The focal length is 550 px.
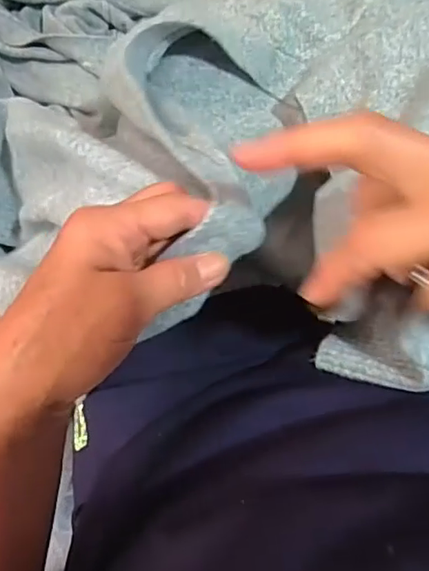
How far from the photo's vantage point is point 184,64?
0.42 metres

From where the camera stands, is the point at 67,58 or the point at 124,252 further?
the point at 67,58

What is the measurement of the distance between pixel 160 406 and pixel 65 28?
1.853ft

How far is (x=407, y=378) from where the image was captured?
345mm

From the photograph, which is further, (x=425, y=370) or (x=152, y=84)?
(x=152, y=84)

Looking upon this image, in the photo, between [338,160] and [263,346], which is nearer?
[338,160]

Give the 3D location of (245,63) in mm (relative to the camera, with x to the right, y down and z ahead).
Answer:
(24, -175, 420)

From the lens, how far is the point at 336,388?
0.38 m

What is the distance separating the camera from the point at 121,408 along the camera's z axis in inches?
15.77

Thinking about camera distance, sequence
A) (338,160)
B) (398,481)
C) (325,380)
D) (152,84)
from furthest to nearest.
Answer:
(152,84) → (325,380) → (398,481) → (338,160)

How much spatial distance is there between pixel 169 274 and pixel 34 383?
2.94 inches

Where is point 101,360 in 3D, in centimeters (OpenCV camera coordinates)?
(-4.9, 3.2, 24.0)

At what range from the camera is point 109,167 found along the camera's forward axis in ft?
1.18

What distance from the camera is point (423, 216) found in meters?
0.20

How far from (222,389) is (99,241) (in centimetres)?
18.2

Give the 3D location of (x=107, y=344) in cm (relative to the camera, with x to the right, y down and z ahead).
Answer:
(-4.6, 2.5, 23.8)

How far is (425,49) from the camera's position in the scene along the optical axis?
374mm

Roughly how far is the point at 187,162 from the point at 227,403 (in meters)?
0.17

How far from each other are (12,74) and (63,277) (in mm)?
606

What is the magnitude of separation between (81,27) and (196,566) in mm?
693

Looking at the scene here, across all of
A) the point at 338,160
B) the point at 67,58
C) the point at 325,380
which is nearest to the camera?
the point at 338,160

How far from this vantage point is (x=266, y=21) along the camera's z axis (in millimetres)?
435

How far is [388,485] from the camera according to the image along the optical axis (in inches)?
10.16
